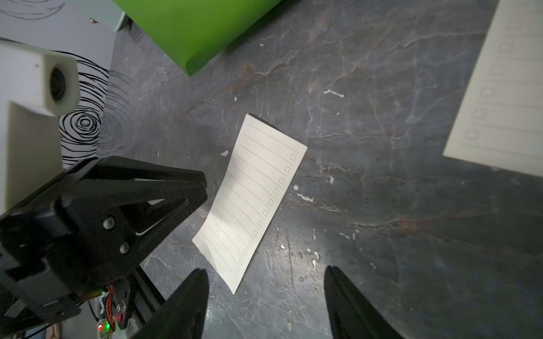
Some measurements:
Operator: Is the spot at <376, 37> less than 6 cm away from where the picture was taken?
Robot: No
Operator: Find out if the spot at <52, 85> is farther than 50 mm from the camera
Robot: Yes
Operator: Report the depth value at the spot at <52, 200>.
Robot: It's about 10.4 cm away.
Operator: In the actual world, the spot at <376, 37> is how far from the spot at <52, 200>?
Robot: 21.4 cm
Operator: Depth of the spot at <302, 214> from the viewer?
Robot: Approximately 14.3 cm.
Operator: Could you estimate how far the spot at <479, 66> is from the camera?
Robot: It's about 9.5 cm away.
